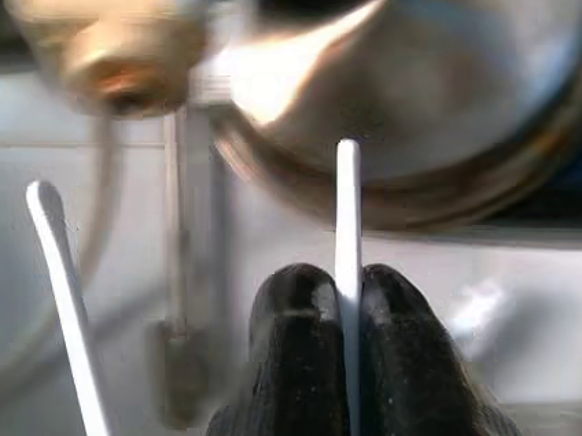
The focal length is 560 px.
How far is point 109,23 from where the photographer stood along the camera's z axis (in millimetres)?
189

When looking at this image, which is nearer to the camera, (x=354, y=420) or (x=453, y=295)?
(x=354, y=420)

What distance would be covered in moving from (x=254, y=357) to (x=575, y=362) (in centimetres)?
41.4

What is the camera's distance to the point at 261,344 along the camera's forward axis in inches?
2.79

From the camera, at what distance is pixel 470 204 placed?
0.353 meters

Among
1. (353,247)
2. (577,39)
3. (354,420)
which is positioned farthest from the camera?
(577,39)

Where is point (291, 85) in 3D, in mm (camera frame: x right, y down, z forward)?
(1, -79, 334)

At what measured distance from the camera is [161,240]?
0.385 metres

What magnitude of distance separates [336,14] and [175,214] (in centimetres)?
16.0

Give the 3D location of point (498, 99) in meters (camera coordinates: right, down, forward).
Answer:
(0.118, -0.067, 0.315)

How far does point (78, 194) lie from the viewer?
1.271ft

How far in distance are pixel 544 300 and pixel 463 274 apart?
0.217ft

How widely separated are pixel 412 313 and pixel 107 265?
34.3 cm

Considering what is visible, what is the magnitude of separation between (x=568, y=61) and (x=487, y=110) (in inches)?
1.96

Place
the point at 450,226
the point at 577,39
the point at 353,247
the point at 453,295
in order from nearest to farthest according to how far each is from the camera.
the point at 353,247 < the point at 577,39 < the point at 450,226 < the point at 453,295

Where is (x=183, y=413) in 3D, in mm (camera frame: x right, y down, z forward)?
(-64, 117, 324)

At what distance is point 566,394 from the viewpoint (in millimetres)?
407

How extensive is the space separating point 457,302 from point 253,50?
0.752ft

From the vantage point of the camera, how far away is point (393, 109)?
32.7 centimetres

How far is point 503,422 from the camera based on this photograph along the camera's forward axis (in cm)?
6.1

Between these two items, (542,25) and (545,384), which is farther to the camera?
(545,384)

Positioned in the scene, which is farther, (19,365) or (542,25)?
(19,365)

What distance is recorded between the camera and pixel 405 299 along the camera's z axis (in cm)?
8.0
